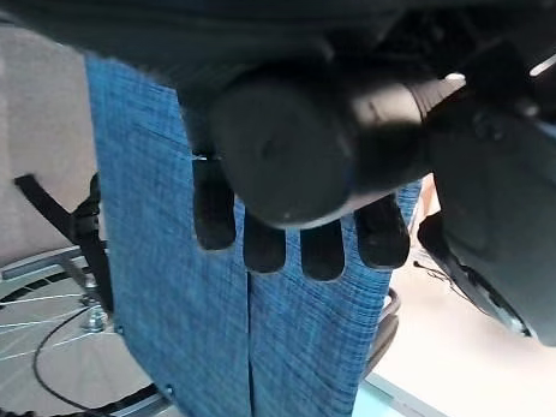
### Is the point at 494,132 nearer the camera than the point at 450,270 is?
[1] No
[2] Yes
2

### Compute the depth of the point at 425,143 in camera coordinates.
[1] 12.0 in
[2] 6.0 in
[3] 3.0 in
3

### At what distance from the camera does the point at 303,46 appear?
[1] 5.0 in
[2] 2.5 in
2

